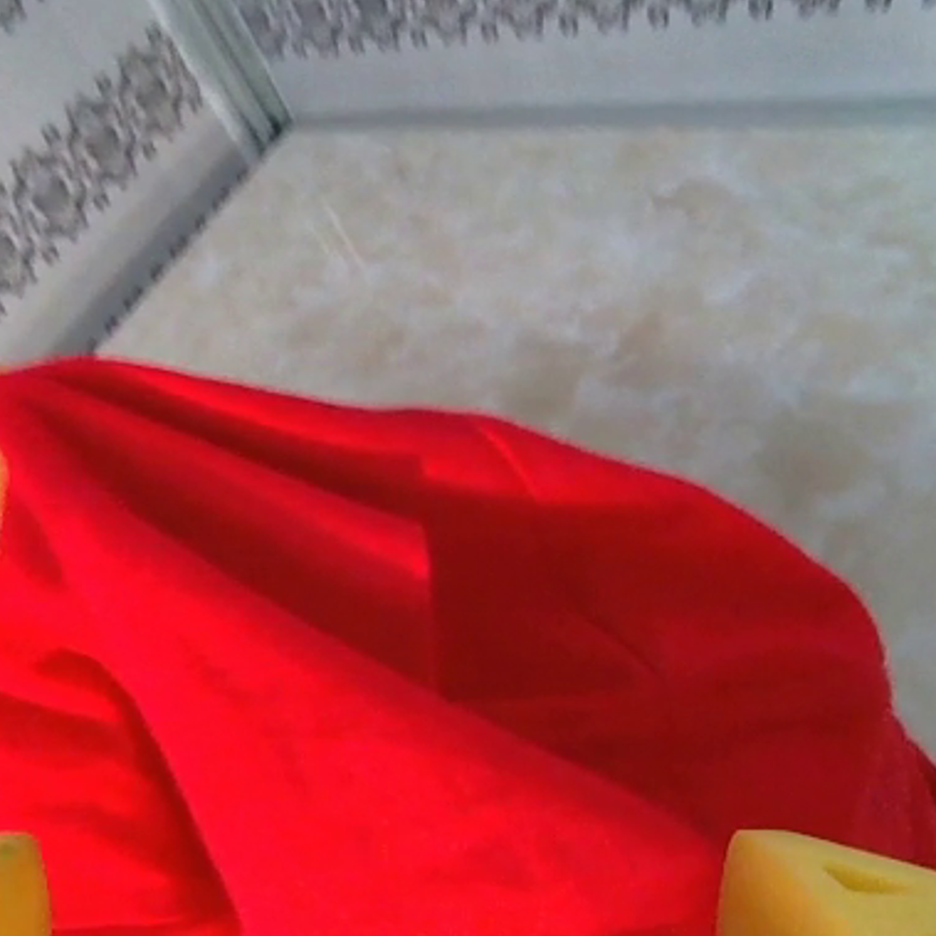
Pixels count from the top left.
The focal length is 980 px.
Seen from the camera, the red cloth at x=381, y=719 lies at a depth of 11.9 cm.
